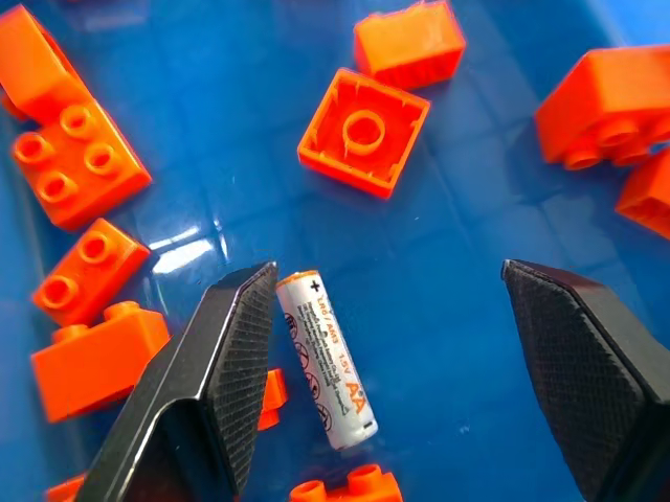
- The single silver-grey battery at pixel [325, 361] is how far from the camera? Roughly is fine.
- Roughly 11 centimeters.
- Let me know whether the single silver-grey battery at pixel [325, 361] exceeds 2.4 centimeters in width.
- No.
